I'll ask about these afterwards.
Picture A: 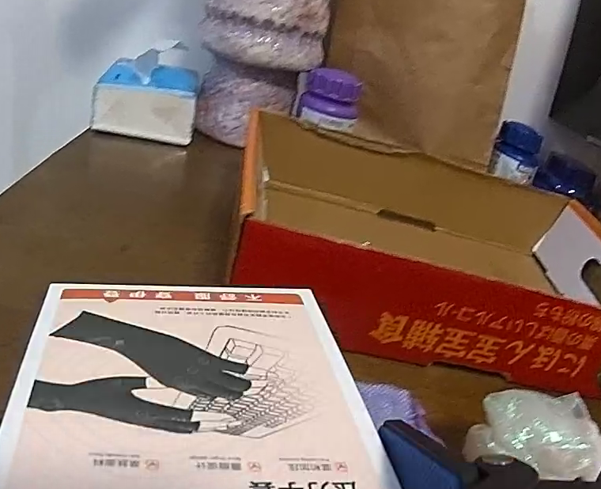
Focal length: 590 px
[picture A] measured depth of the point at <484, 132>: 24.6 in
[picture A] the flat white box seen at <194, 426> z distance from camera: 4.8 in
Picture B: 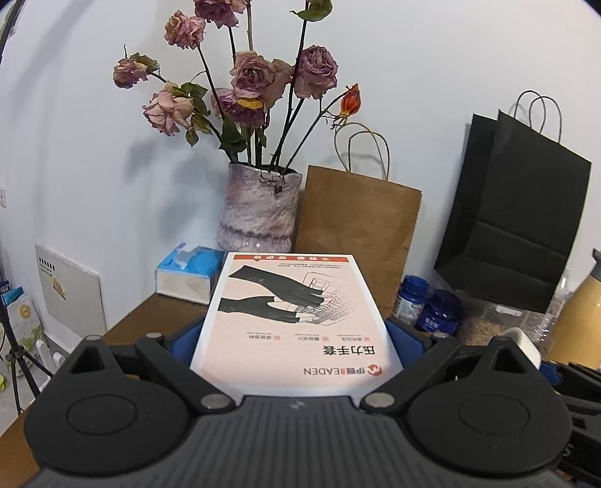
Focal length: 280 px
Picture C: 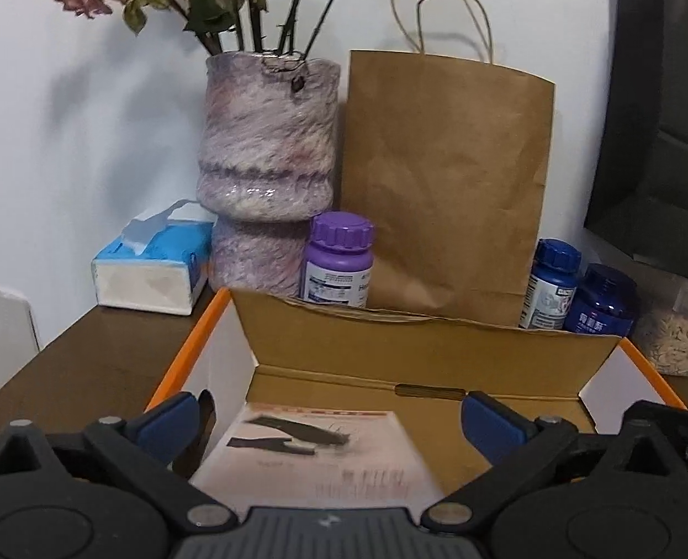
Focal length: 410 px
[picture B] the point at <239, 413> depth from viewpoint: 2.1 in
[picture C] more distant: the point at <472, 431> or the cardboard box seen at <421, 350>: The cardboard box seen at <421, 350>
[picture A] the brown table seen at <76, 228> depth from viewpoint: 15.1 in
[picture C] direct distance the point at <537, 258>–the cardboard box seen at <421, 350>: 7.9 in
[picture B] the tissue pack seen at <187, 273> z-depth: 17.2 in
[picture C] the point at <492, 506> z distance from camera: 2.4 in
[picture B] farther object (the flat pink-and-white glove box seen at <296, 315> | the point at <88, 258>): The point at <88, 258>
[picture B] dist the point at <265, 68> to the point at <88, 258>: 29.8 in
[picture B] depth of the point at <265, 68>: 10.8 in
